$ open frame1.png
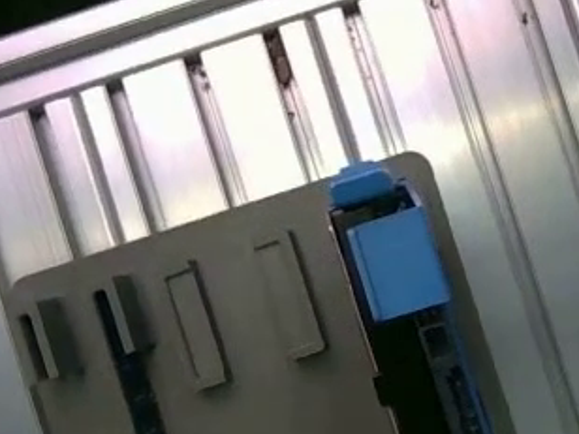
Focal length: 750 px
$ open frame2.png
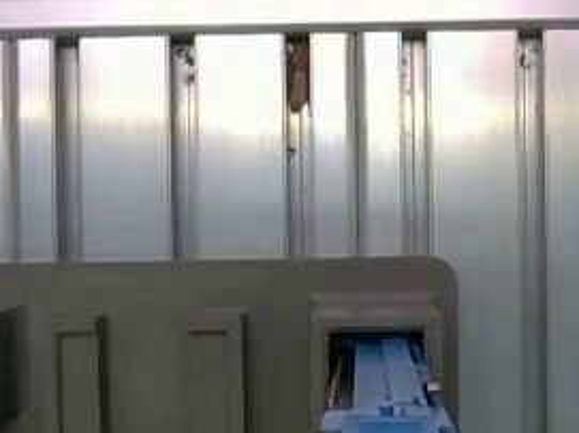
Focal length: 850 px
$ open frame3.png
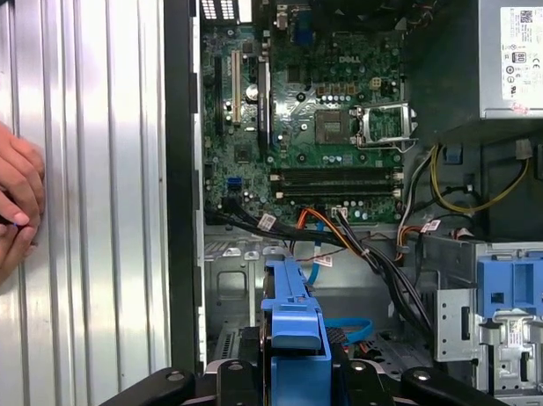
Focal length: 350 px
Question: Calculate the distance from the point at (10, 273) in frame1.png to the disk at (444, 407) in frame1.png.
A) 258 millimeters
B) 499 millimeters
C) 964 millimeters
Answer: A

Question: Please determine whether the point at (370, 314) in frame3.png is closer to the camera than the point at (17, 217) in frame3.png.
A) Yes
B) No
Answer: B

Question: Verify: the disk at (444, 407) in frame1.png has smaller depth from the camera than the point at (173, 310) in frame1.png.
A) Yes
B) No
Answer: A

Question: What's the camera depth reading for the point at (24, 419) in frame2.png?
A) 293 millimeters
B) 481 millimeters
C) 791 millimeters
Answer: A

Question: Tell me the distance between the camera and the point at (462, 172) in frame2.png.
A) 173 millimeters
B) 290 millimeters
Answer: B

